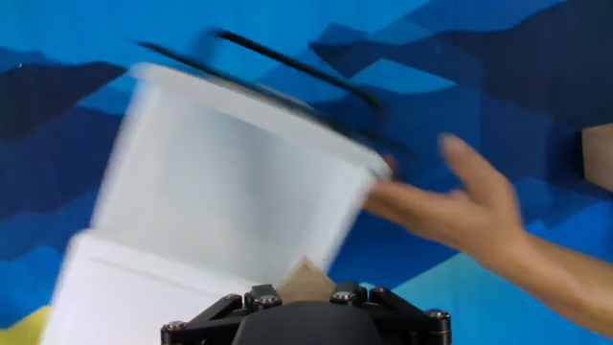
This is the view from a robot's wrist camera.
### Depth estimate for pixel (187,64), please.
Roughly 17.2 inches from the viewpoint.

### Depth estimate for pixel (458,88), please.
Roughly 17.8 inches from the viewpoint.

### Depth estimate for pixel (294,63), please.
Roughly 17.3 inches from the viewpoint.

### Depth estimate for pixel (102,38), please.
Roughly 16.8 inches from the viewpoint.

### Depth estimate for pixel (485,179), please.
Roughly 13.2 inches from the viewpoint.

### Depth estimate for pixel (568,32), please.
Roughly 17.2 inches from the viewpoint.

